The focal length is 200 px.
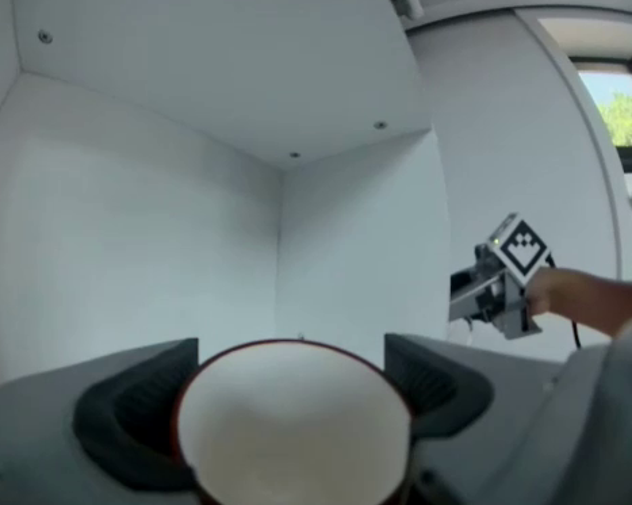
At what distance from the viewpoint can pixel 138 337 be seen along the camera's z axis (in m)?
0.163

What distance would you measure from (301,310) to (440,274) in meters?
0.191

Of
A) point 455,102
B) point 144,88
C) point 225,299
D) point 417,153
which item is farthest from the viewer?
point 455,102

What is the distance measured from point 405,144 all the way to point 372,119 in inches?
2.00

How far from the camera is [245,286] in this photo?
11.27 inches

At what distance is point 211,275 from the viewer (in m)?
0.241

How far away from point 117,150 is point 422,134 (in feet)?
1.151

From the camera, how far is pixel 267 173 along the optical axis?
0.318 m

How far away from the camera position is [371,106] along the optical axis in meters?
0.198

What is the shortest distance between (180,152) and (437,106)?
1039 millimetres

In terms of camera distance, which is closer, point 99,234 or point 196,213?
point 99,234

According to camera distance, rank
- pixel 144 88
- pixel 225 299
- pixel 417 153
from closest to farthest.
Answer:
pixel 144 88 → pixel 417 153 → pixel 225 299

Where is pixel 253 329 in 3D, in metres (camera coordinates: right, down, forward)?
(-0.093, 0.120, 0.295)

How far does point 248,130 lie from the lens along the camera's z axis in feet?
0.765

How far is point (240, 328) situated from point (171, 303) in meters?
0.109

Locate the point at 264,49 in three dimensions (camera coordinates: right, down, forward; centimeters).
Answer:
(-3.8, -17.5, 12.5)

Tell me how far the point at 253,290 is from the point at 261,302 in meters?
0.026

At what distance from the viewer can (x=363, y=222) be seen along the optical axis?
257 mm

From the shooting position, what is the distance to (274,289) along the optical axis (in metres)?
0.329

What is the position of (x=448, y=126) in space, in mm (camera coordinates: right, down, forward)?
(578, -517, 716)

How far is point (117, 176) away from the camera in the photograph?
5.60 inches

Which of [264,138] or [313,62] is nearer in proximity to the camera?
[313,62]
